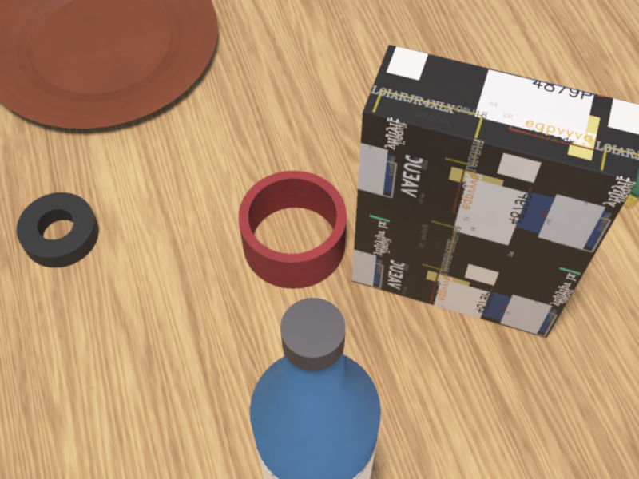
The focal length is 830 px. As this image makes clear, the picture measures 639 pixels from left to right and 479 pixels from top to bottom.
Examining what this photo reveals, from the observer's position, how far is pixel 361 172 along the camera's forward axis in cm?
58.4

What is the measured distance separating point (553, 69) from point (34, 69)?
0.53m

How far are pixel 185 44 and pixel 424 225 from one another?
379 mm

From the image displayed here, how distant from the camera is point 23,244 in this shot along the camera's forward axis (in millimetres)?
729

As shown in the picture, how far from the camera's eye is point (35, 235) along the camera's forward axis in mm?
733

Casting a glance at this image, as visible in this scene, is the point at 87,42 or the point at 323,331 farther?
the point at 87,42

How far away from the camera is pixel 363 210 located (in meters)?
0.62

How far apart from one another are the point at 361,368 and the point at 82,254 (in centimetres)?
35.1

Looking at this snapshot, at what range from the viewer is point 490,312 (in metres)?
0.69

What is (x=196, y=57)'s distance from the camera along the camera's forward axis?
84.7 centimetres

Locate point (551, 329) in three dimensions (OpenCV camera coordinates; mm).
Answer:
(192, 74, 686)

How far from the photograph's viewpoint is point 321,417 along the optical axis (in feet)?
1.42

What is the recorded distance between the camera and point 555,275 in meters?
0.61

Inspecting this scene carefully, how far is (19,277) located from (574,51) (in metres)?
0.59

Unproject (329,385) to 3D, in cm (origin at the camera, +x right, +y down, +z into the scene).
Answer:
(0.5, 7.2, 40.8)

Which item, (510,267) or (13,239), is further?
(13,239)

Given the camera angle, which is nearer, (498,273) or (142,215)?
(498,273)

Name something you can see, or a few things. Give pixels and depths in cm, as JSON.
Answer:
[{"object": "bottle", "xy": [315, 401], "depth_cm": 42.1}, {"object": "box", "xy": [486, 187], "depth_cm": 55.2}]
